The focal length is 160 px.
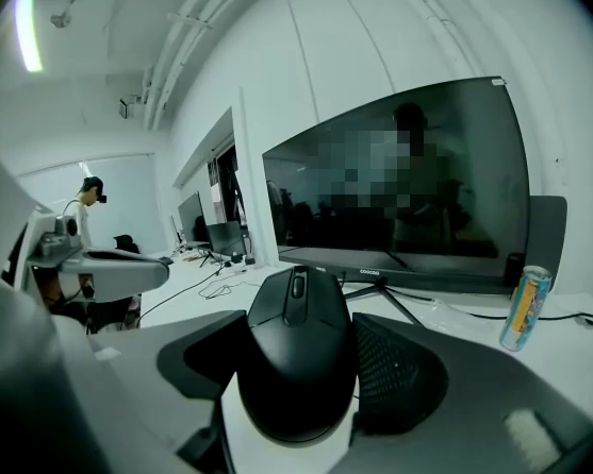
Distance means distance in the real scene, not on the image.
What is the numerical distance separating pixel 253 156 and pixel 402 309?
0.92 m

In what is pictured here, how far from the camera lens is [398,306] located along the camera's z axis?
324mm

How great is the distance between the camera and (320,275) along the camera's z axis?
0.11m

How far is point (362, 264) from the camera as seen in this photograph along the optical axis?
0.34 m

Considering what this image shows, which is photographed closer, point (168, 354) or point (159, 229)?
point (168, 354)

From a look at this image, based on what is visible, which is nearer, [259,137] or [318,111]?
[318,111]

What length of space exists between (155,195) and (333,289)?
3.10 metres

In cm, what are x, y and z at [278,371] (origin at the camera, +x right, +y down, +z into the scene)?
(-0.9, 6.2, 6.2)

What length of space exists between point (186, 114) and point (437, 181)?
2328mm

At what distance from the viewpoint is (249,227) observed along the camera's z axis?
0.94 metres

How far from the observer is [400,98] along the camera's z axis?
199 mm

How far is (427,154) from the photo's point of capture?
0.673 feet

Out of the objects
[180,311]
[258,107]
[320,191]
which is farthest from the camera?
[258,107]

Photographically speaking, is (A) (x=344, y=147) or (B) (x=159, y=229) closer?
(A) (x=344, y=147)

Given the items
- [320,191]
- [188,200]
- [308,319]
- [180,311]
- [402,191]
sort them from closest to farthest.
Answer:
[308,319] < [402,191] < [320,191] < [180,311] < [188,200]

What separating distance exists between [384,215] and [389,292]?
21.3cm

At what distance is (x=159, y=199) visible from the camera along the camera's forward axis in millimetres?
2107

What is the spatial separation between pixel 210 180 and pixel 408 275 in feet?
6.27

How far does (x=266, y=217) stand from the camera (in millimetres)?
857

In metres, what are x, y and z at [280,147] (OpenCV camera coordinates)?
(-0.046, -0.255, 0.417)

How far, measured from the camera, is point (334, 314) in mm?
82

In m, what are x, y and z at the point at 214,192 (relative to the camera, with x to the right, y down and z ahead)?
(-0.899, -0.481, 1.615)

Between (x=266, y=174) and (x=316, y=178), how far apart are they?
19.3 cm
